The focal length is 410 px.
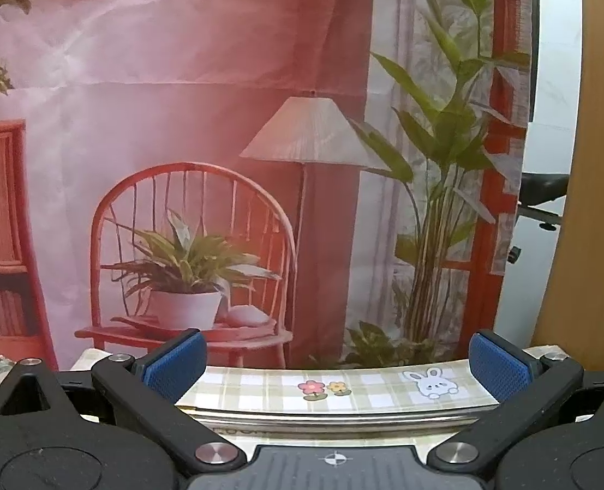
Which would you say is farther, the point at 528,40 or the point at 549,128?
the point at 549,128

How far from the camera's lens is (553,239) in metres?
0.972

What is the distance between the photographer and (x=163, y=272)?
713 millimetres

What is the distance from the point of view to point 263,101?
64.6cm

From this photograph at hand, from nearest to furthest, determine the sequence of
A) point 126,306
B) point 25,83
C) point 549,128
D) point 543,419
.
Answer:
point 543,419 < point 25,83 < point 126,306 < point 549,128

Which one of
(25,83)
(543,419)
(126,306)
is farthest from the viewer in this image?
(126,306)

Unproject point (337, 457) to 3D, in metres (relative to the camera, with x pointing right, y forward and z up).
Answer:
(0.005, 0.061, -0.035)

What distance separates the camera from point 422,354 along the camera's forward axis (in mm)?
854

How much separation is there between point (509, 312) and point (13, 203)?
4.116ft

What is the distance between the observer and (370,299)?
31.48 inches

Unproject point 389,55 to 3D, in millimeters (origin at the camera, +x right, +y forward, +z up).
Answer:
(149, 652, 333)

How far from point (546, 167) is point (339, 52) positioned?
2.237 feet

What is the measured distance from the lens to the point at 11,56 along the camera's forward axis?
532 millimetres

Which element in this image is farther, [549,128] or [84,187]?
[549,128]

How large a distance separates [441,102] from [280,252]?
1.339 feet

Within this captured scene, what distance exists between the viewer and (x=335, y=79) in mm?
653

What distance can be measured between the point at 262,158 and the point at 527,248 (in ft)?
2.582

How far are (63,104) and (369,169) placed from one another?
56.0 cm

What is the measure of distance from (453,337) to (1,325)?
98.7 cm

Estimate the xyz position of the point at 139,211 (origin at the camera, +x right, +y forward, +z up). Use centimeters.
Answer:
(-28.3, 66.9, 5.6)

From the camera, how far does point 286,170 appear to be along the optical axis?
69.1 cm

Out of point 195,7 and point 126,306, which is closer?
point 195,7

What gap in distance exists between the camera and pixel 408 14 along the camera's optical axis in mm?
630
